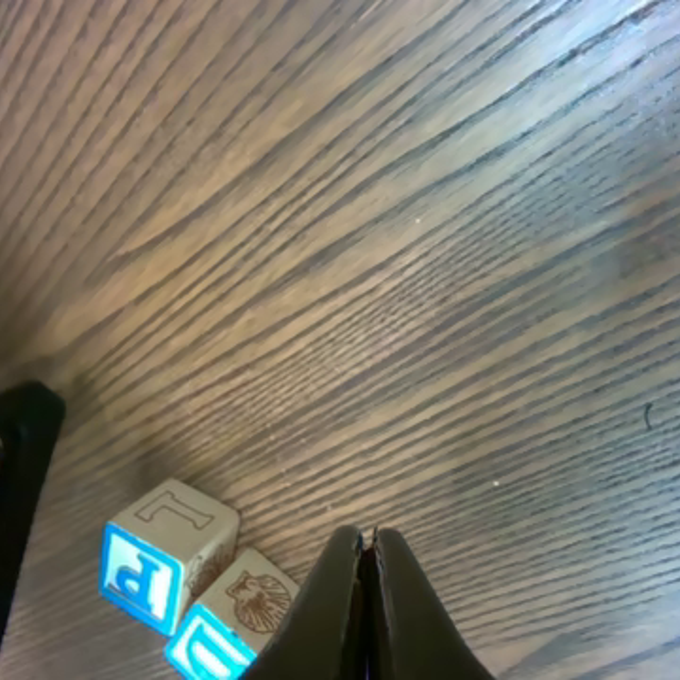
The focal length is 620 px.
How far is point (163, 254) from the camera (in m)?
0.189
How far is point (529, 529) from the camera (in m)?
0.164
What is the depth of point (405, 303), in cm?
16.2
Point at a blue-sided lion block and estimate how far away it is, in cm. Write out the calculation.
Position in the image: (170, 537)
Edge pixels: (119, 515), (208, 582)
Apparent span = √((208 - 119)² + (582 - 515)²) = 111 px
Real span ≈ 3.4 cm
Depth = focal length × real span / apparent span = 620 × 3.4 / 111 = 19.0 cm
